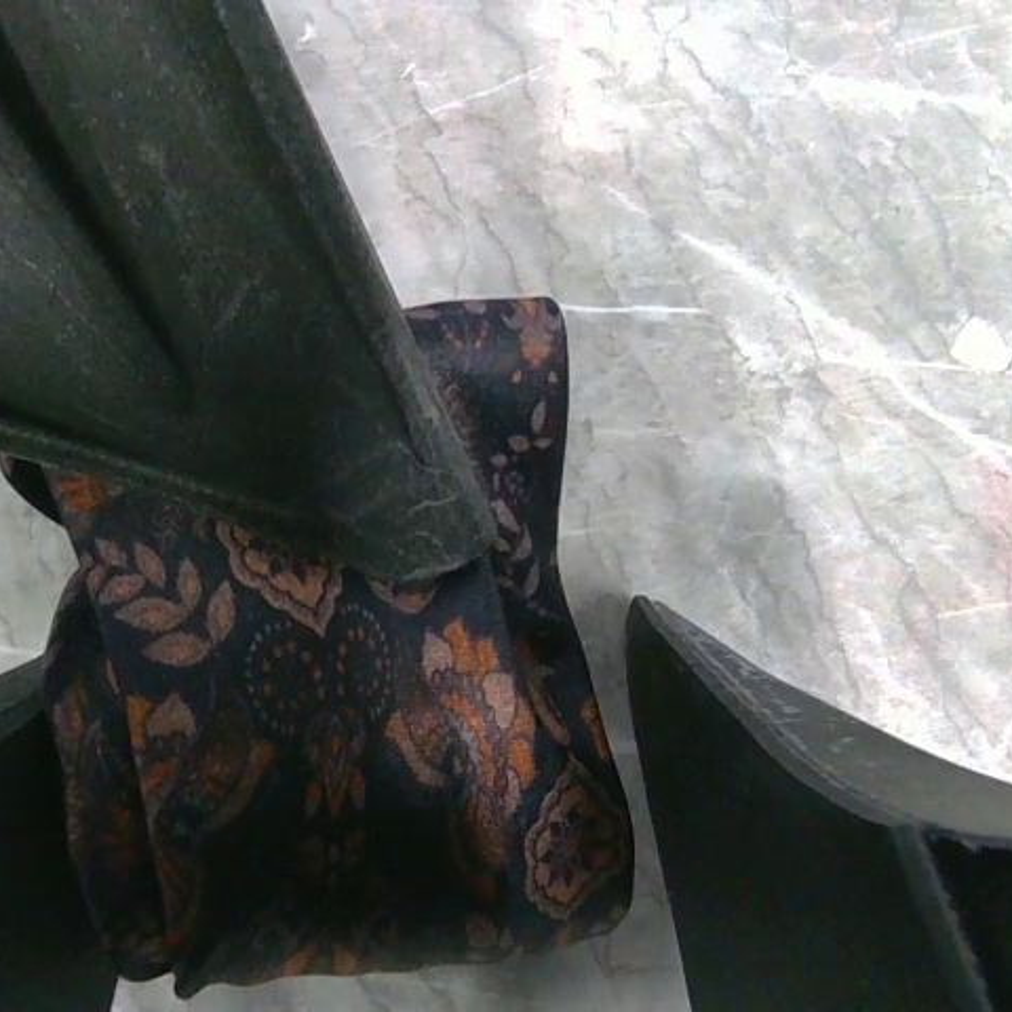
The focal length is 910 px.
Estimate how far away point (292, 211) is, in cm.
8.3
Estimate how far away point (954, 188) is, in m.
0.165
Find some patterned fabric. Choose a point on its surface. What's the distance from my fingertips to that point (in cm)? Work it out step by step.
Where the fingertips would meet: at (409, 618), depth ≈ 14.9 cm
Patterned fabric: at (346, 810), depth ≈ 9.9 cm
Ahead = object depth - fingertip depth = 9.9 - 14.9 = -5.0 cm
Right of the fingertips ≈ -0.5 cm
Down from the fingertips ≈ 1.5 cm
Distance = √(ahead² + right² + down²) = √((-5.0)² + (-0.5)² + 1.5²) = 5.2 cm
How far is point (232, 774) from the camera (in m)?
0.095
